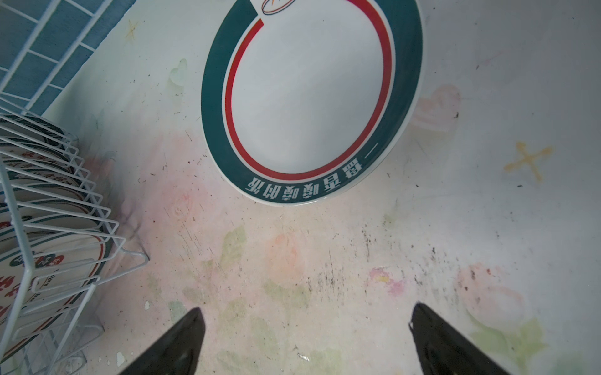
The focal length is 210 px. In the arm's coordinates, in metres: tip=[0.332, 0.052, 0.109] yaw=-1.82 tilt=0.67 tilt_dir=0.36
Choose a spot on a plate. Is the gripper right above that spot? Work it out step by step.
Plate: pixel (311, 80)
Where the gripper would land: (349, 266)
Offset right in the image ≈ -0.032 m
Offset up in the image ≈ 0.161 m
Image right, in the arm's axes = (cos(yaw), sin(yaw)) = (cos(-1.82), sin(-1.82)) = (-0.247, -0.969)
Image up, in the arm's axes = (-sin(yaw), cos(yaw)) = (0.969, -0.247)
Move = offset right × image right + offset up × image up = -0.032 × (-0.247, -0.969) + 0.161 × (0.969, -0.247) = (0.164, -0.009) m
New position = tip + move = (0.332, 0.052) + (0.164, -0.009) = (0.496, 0.043) m
Length of the move = √(0.164² + (-0.009)²) = 0.164 m
Lined up (within 0.02 m)? 0.164 ≥ 0.02, so no
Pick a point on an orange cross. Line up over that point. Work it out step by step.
Orange cross: pixel (529, 158)
Where the gripper would land: (349, 266)
Offset right in the image ≈ 0.121 m
Offset up in the image ≈ 0.076 m
Image right, in the arm's axes = (cos(yaw), sin(yaw)) = (cos(-1.82), sin(-1.82)) = (-0.247, -0.969)
Image up, in the arm's axes = (-sin(yaw), cos(yaw)) = (0.969, -0.247)
Move = offset right × image right + offset up × image up = 0.121 × (-0.247, -0.969) + 0.076 × (0.969, -0.247) = (0.044, -0.136) m
New position = tip + move = (0.332, 0.052) + (0.044, -0.136) = (0.376, -0.084) m
Length of the move = √(0.044² + (-0.136)²) = 0.143 m
Lined up already (within 0.02 m)? 0.143 ≥ 0.02, so no
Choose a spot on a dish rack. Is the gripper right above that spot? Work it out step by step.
Dish rack: pixel (63, 250)
Where the gripper would land: (349, 266)
Offset right in the image ≈ -0.318 m
Offset up in the image ≈ 0.004 m
Image right, in the arm's axes = (cos(yaw), sin(yaw)) = (cos(-1.82), sin(-1.82)) = (-0.247, -0.969)
Image up, in the arm's axes = (-sin(yaw), cos(yaw)) = (0.969, -0.247)
Move = offset right × image right + offset up × image up = -0.318 × (-0.247, -0.969) + 0.004 × (0.969, -0.247) = (0.082, 0.307) m
New position = tip + move = (0.332, 0.052) + (0.082, 0.307) = (0.414, 0.359) m
Length of the move = √(0.082² + 0.307²) = 0.318 m
Lined up (within 0.02 m)? 0.318 ≥ 0.02, so no
